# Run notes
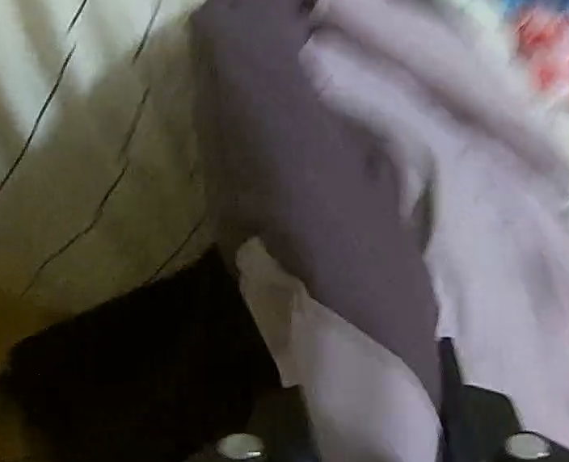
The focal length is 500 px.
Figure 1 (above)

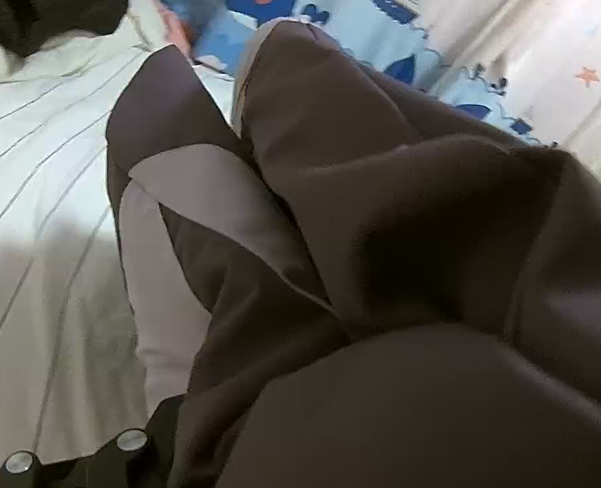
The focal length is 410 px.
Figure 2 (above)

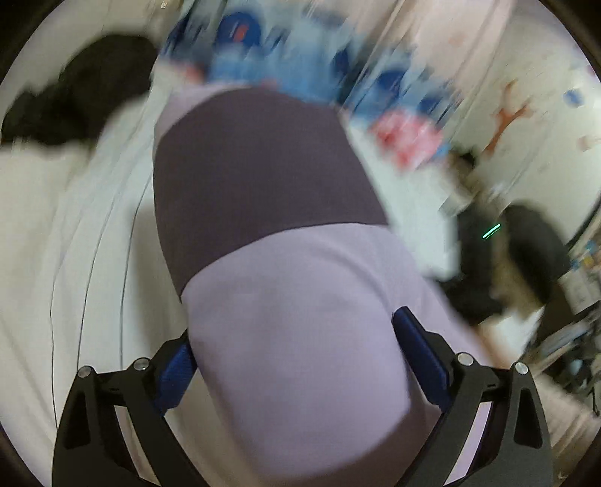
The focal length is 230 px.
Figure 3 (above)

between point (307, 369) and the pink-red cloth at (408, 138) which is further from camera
pink-red cloth at (408, 138)

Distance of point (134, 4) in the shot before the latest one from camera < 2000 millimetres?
yes

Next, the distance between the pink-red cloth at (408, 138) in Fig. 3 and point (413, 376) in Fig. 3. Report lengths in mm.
986

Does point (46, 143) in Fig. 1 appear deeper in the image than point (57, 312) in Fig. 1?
no

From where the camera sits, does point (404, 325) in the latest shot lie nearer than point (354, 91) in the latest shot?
yes

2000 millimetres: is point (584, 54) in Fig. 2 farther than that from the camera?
no

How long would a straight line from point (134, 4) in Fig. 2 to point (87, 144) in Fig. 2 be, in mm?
590

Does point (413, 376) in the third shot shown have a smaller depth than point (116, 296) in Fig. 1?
yes

